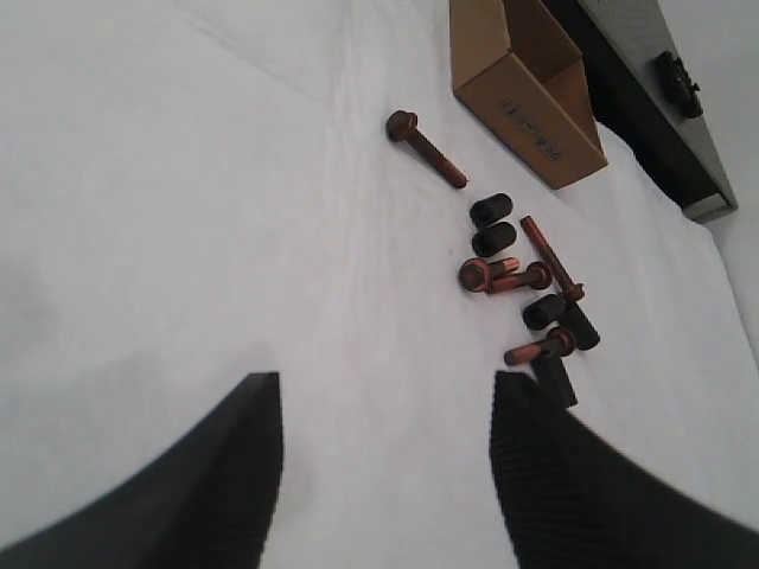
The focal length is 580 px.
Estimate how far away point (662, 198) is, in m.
0.805
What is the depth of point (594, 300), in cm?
49.2
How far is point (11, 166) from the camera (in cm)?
18.3
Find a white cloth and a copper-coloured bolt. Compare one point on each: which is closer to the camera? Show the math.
White cloth: pixel (217, 219), depth ≈ 23.3 cm
Copper-coloured bolt: pixel (573, 291), depth ≈ 43.6 cm
Depths: 23.3 < 43.6
Closer: white cloth
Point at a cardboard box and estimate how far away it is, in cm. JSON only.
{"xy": [515, 62], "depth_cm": 41.6}
